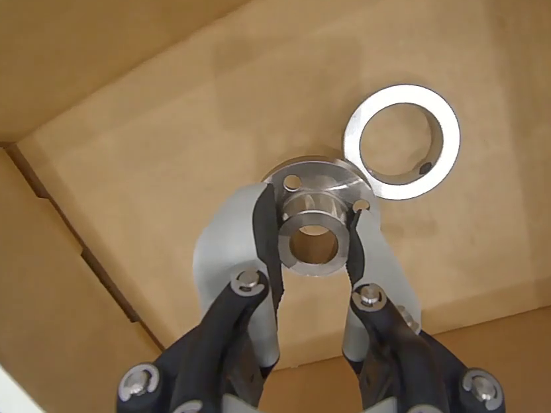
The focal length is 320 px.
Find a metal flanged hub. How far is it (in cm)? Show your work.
Location: (318, 192)
Endpoints: (314, 156), (336, 270)
Apparent size = √((336 − 314)² + (270 − 156)²) = 116 px
True size ≈ 4.9 cm
Distance = focal length × true size ÷ apparent size = 320 × 4.9 ÷ 116 = 13.5 cm
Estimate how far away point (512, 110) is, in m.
0.139
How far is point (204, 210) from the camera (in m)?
0.176
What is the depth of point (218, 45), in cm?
14.3
